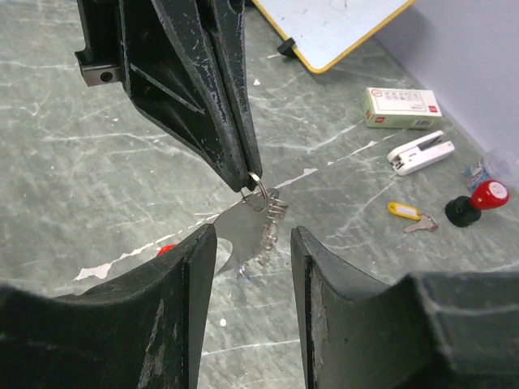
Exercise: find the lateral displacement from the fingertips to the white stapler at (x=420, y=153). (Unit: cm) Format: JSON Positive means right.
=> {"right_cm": 22.6}
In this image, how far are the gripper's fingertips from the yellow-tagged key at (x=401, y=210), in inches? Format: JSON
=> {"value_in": 13.6}
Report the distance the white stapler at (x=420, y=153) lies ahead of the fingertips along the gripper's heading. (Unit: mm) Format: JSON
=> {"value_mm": 254}
